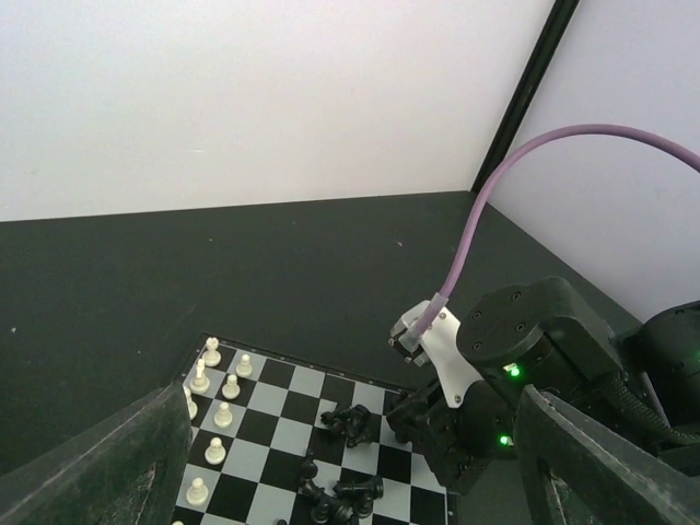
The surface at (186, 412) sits 0.095 meters from the camera.
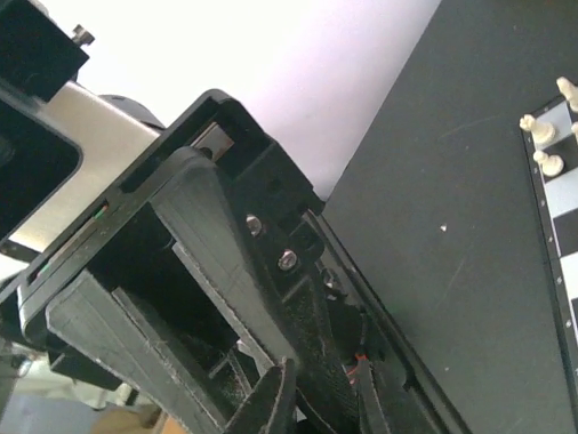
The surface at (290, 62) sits 0.666 meters from the camera.
